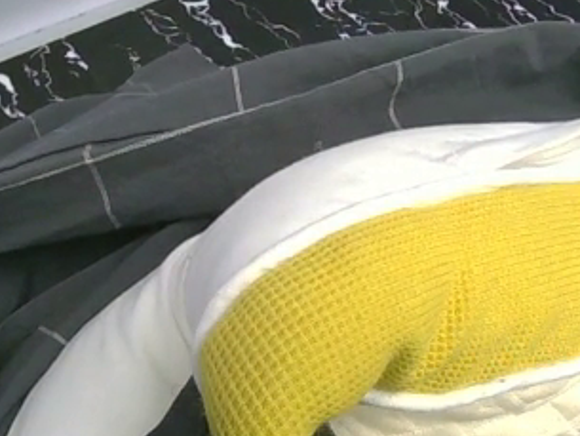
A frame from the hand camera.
Q: Compare the depth of point 18,25 and point 417,355; which is closer to the camera?
A: Pretty sure it's point 417,355.
Q: What's the camera depth reading for point 364,322?
A: I'd estimate 113 millimeters.
Q: Point 350,341 — depth?
A: 110 millimeters or so.
Q: Quick one: depth of point 278,198?
A: It's roughly 127 millimeters from the lens.
Q: Say the depth of point 320,240.
A: I'd estimate 116 millimeters.
Q: Can you tell how far point 445,393 is from the camera?
A: 136 millimeters from the camera.
Q: Estimate the distance that separates point 350,341 and point 320,240.
A: 17 millimeters
